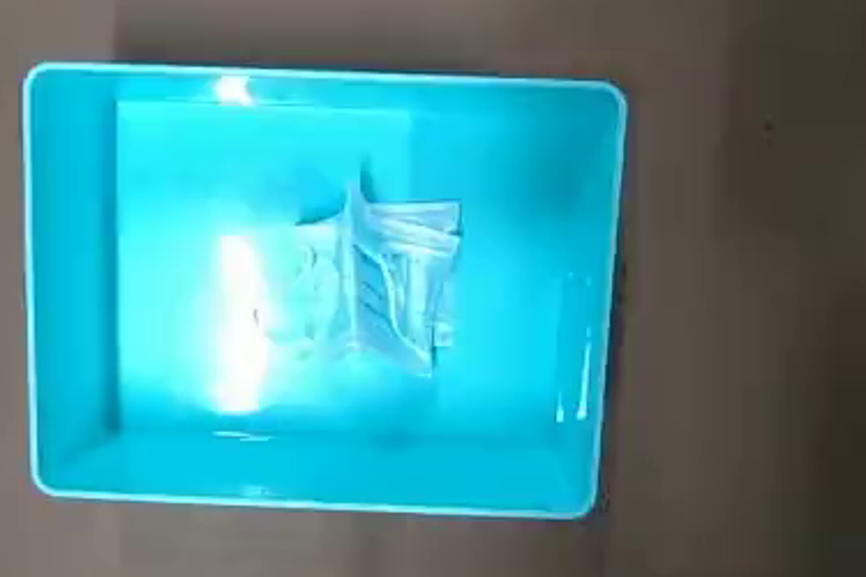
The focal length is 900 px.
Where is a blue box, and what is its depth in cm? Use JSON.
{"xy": [160, 402], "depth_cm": 60.2}
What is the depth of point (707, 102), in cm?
56.7
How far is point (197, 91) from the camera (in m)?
0.538
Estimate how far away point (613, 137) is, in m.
0.488
